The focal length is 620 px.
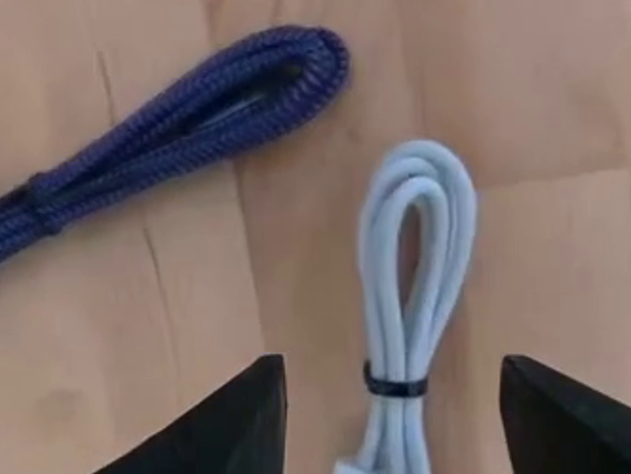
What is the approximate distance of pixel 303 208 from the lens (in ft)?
0.510

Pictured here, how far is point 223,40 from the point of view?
157 millimetres

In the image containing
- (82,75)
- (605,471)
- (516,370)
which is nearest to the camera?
(605,471)

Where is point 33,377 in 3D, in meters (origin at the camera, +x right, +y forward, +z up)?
(-0.078, 0.173, -0.039)

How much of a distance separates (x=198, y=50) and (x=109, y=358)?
3.32 inches

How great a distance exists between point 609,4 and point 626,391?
0.090 meters

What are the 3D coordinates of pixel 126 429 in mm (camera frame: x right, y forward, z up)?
(-52, 168, -53)

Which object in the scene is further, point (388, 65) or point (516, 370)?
point (388, 65)

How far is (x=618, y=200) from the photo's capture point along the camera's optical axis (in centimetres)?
14.1

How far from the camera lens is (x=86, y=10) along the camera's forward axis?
0.537 ft

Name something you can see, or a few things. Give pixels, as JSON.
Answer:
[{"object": "white cable", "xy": [409, 335]}, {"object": "purple cable", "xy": [44, 193]}]

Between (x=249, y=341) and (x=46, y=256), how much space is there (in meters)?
0.061

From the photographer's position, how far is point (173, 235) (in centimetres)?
16.2

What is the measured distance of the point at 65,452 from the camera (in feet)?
0.566

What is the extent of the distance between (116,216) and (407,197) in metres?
0.077

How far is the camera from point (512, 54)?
5.66 inches

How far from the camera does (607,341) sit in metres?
0.143

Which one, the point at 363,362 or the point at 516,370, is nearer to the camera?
the point at 516,370
